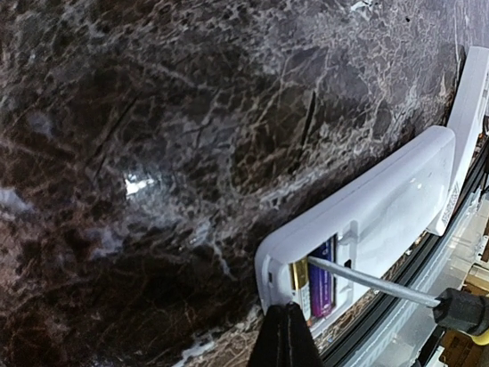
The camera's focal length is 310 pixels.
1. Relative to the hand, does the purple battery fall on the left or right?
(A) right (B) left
(A)
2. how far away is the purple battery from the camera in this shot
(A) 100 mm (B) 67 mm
(A)
